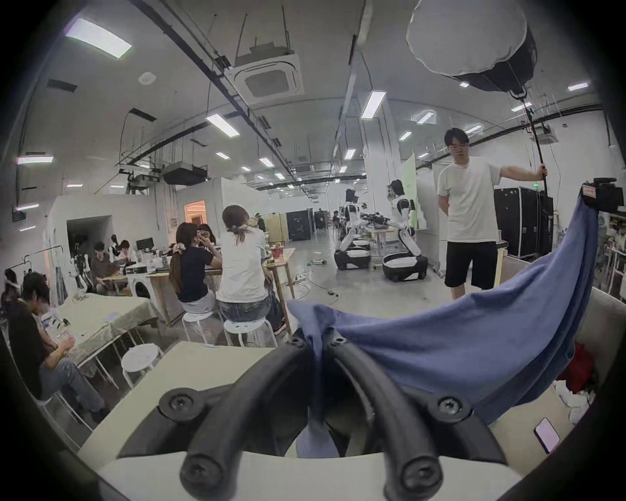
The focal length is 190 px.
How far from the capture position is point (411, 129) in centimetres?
521.5

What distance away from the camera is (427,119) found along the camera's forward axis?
4.861 m

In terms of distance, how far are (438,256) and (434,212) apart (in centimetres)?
72.3

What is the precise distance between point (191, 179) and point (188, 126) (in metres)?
2.077

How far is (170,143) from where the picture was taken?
4.768 meters

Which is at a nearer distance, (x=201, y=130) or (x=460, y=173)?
(x=460, y=173)

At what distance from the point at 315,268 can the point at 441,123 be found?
280.32 inches

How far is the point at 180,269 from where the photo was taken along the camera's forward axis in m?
1.199

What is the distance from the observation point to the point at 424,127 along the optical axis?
16.686 ft

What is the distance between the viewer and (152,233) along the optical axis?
5.104 meters

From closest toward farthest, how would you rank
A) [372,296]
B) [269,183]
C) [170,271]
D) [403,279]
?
1. [170,271]
2. [372,296]
3. [403,279]
4. [269,183]

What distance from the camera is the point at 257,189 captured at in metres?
7.658

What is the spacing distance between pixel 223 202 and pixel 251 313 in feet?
19.347

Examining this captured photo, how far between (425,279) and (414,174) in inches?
72.29

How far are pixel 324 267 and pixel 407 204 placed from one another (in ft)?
6.856

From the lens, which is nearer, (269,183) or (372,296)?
(372,296)

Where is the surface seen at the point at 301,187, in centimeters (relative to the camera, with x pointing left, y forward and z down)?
(53.6, 757.8, -269.0)

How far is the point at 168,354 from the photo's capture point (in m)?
0.734

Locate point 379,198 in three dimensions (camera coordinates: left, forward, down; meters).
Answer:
(-1.984, 5.213, -1.590)

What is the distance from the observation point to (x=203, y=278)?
1.345 metres

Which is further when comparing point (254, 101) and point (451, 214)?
point (254, 101)

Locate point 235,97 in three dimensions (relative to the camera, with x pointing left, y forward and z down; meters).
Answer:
(1.670, 2.824, -3.264)

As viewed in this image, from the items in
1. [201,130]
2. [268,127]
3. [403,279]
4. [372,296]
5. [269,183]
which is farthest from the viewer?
[269,183]
